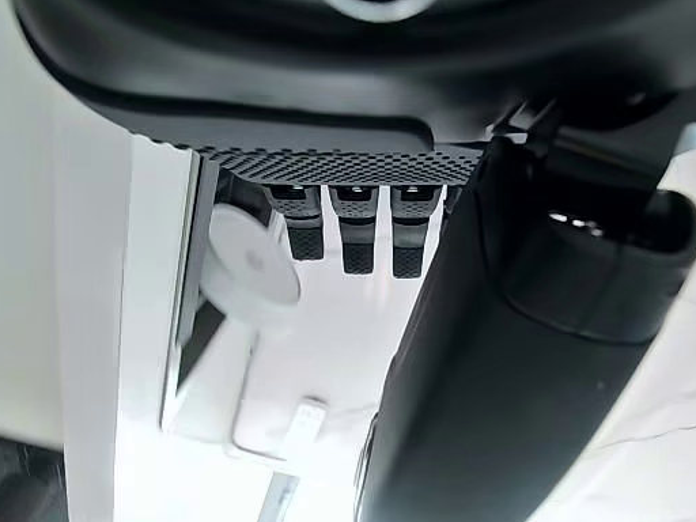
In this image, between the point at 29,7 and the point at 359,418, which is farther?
the point at 359,418

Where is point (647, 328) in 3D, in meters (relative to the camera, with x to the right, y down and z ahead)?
(0.045, 0.010, 0.057)

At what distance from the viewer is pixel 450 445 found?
0.075 metres

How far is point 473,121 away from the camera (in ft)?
0.210

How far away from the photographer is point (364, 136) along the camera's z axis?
0.069 metres

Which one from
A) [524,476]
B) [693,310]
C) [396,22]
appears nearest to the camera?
[396,22]

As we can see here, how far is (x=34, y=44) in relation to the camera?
62mm

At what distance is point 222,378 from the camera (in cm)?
70.9

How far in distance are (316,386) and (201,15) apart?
32.46 inches

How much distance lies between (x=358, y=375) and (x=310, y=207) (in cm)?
70.5

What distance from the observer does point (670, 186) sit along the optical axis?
598mm

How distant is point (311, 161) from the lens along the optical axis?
88mm

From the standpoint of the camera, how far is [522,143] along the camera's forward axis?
0.061 metres

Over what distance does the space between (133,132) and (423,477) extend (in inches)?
3.23

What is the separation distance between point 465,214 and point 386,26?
0.098 ft

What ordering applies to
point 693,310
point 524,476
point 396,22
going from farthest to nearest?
point 693,310, point 524,476, point 396,22

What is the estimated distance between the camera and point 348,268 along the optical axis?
0.185 metres

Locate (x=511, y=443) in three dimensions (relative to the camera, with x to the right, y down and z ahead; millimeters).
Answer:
(29, 33, 71)

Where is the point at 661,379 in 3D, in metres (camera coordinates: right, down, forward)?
(0.607, 0.231, 0.738)

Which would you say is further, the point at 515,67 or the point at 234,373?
the point at 234,373

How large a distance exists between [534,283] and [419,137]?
0.030m

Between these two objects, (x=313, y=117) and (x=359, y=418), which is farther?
(x=359, y=418)
